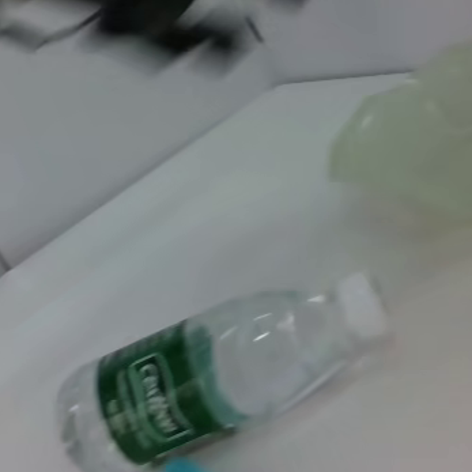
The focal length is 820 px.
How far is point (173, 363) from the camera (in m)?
0.410
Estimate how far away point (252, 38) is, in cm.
102.8
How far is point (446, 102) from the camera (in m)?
0.600
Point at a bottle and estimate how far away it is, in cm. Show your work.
Position in the image: (216, 374)
Edge pixels: (63, 440), (379, 304)
Size in the image = sqrt((379 - 63)^2 + (440 - 304)^2) = 344 px
Physical size: about 17.7 cm
Depth = focal length * physical size / size in the image = 820 * 17.7 / 344 = 42.2 cm
